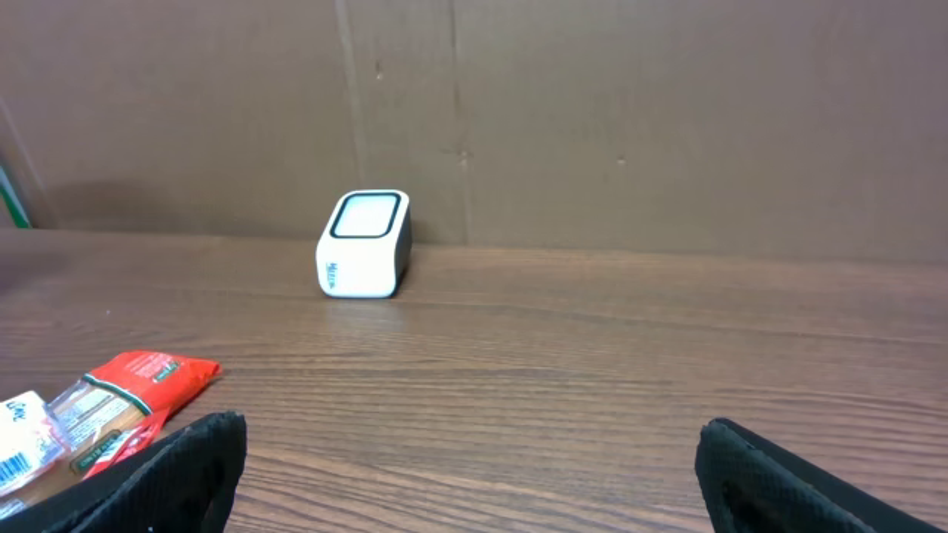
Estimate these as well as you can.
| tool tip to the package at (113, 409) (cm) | 36.1 |
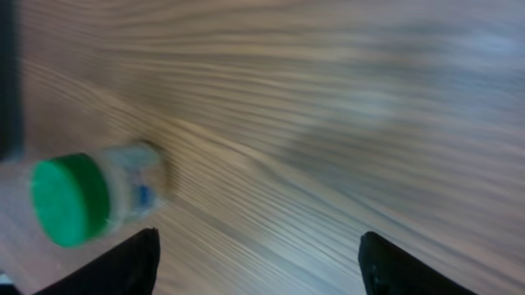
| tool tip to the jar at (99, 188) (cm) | 14.7 |
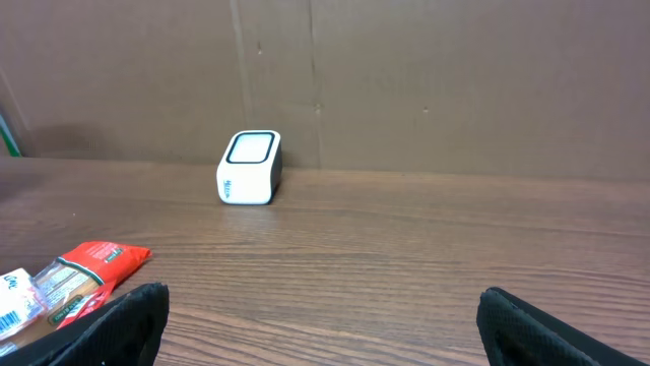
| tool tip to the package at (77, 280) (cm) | 36.2 |
